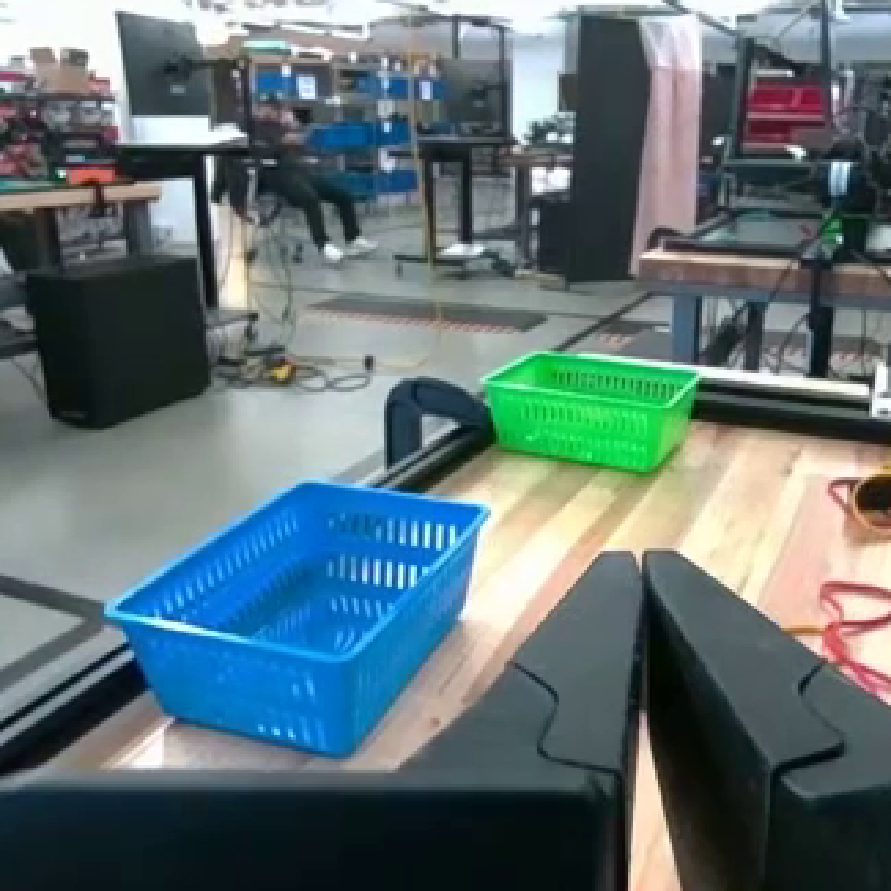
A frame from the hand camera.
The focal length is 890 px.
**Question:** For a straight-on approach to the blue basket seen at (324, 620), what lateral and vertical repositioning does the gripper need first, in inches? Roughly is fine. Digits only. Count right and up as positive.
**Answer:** -5, -7

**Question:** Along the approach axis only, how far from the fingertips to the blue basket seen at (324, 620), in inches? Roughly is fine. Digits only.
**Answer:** 12

